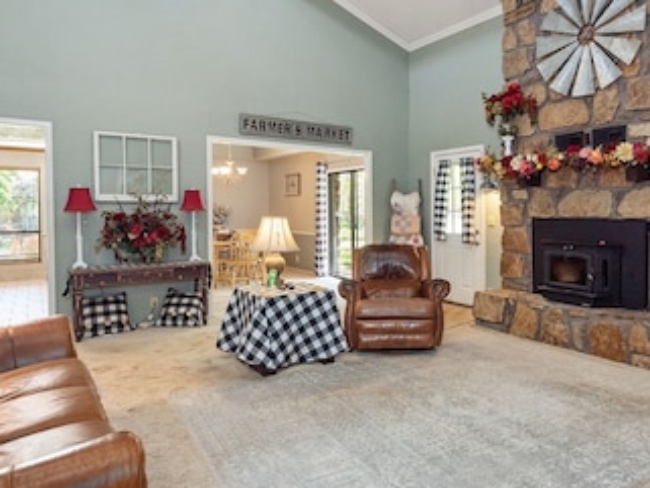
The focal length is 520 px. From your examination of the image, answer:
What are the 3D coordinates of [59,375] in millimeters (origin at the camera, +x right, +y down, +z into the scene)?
(-1161, 586, 2642)

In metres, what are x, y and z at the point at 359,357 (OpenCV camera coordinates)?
(0.32, 0.90, 4.27)

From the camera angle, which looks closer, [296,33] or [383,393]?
[383,393]

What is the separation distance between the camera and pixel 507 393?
3.26 meters

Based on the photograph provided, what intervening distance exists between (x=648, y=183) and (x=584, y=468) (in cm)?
266

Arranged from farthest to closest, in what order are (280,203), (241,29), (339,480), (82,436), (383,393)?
1. (280,203)
2. (241,29)
3. (383,393)
4. (339,480)
5. (82,436)

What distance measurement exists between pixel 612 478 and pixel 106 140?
5.27m

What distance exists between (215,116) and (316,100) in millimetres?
1300

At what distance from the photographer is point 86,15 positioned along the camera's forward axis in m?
5.41

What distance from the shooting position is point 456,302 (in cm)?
654

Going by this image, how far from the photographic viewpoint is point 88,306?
5494 millimetres

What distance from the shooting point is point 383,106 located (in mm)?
7051

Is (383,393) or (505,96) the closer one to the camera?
(383,393)

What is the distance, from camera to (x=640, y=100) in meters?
3.88

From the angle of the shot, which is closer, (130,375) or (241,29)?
(130,375)

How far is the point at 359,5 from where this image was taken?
21.3 ft

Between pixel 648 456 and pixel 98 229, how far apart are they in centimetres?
512

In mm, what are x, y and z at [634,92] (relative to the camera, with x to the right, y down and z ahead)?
(2582, -1264, 3923)

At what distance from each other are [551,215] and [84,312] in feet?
14.9

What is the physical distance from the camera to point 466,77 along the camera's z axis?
20.1 feet

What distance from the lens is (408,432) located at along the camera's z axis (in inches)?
110

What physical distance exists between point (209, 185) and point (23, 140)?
4792mm

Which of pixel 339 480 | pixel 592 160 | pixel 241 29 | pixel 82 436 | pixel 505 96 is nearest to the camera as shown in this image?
pixel 82 436
